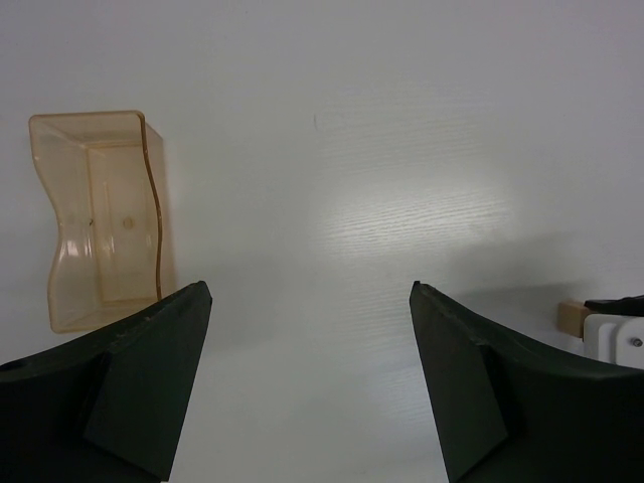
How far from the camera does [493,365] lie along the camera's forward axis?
77 millimetres

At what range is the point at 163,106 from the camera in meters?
0.348

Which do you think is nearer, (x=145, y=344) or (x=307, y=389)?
(x=145, y=344)

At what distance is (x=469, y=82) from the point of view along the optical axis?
384mm

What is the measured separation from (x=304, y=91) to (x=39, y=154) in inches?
8.61

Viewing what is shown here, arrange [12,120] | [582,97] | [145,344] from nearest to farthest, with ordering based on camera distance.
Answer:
1. [145,344]
2. [12,120]
3. [582,97]

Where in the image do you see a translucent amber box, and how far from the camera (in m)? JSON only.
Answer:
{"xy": [95, 217], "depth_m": 0.339}

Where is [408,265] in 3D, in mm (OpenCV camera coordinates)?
(79, 22, 382)

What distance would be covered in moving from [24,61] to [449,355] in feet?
1.348

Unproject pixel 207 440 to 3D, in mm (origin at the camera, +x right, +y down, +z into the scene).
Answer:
(-109, 183, 361)

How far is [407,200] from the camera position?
0.380 meters

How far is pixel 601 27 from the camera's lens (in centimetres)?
40.1

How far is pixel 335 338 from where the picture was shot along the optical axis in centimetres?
37.4

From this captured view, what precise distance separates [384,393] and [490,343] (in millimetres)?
323

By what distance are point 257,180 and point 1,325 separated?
0.251 m

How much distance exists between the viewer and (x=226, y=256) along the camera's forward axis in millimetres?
359

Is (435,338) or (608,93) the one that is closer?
(435,338)

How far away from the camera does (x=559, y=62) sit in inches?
15.61
